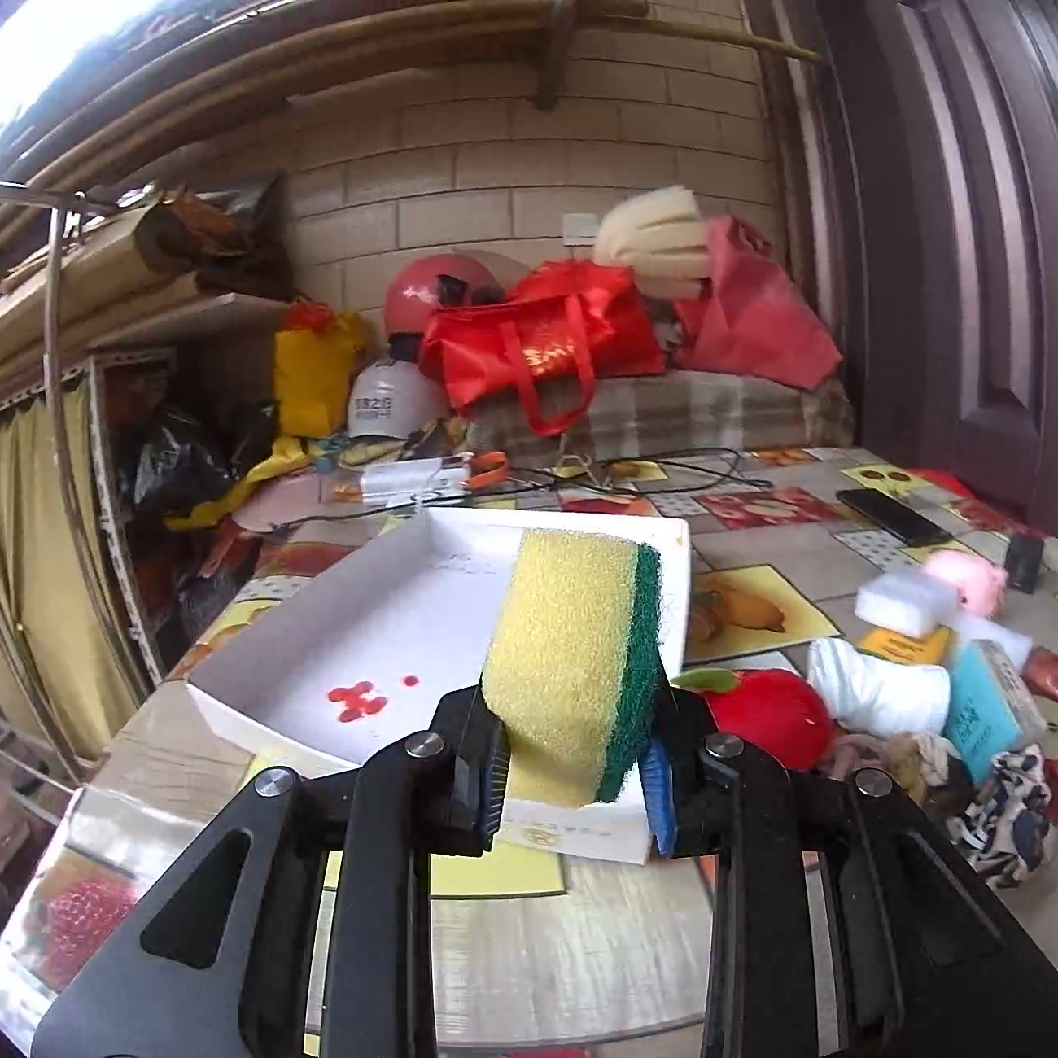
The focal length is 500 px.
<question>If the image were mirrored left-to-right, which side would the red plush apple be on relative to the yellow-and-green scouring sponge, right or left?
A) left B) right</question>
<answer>A</answer>
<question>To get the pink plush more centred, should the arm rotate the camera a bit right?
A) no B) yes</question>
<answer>B</answer>
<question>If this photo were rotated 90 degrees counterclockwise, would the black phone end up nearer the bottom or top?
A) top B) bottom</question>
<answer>A</answer>
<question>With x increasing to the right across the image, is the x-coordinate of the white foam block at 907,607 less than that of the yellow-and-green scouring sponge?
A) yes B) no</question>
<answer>B</answer>
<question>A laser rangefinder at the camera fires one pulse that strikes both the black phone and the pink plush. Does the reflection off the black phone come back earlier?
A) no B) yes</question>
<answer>A</answer>
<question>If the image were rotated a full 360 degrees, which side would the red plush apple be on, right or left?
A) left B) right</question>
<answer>B</answer>
